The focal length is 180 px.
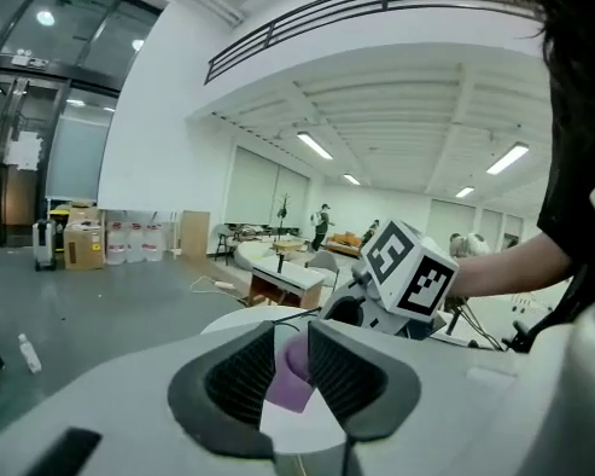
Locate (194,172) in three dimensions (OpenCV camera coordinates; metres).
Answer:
(-1.889, -1.213, 2.971)

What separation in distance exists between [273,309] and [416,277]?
0.580 meters

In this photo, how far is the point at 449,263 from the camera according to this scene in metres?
0.141

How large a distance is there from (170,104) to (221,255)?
3050 millimetres

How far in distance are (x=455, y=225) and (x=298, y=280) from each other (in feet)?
18.191

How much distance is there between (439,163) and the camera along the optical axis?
2.795 metres

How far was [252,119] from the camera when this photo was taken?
3.013 meters

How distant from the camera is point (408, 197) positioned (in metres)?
4.835

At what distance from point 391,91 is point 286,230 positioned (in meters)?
4.338

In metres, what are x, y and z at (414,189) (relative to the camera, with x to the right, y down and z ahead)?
(3.367, -1.386, 4.646)

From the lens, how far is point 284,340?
39.0cm

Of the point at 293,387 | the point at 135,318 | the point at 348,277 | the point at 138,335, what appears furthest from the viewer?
the point at 348,277

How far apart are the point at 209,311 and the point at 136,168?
2470mm

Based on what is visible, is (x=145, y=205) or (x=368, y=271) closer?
(x=368, y=271)

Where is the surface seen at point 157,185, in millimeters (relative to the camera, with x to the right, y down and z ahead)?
(-2283, -852, 2462)

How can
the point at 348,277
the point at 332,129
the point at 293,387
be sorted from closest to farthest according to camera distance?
1. the point at 293,387
2. the point at 332,129
3. the point at 348,277

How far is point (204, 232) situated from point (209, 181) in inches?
39.69

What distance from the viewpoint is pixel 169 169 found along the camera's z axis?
101.06 inches

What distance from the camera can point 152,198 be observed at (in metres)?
2.440

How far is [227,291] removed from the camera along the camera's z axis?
6.783 ft

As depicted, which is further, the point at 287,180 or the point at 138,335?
the point at 287,180

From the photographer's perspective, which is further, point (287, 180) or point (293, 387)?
point (287, 180)

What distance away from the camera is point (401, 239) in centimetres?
16.3
